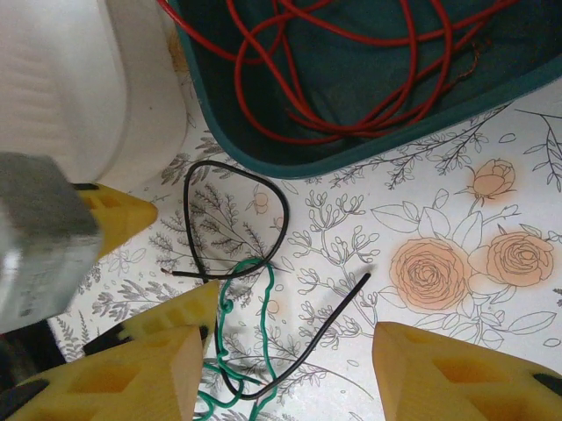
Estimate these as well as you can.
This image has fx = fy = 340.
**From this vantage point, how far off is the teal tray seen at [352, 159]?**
~126 millimeters

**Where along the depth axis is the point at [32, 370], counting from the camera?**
~127 millimeters

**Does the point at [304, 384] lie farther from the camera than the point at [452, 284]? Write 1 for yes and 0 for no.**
1

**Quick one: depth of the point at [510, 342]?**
~163 millimeters

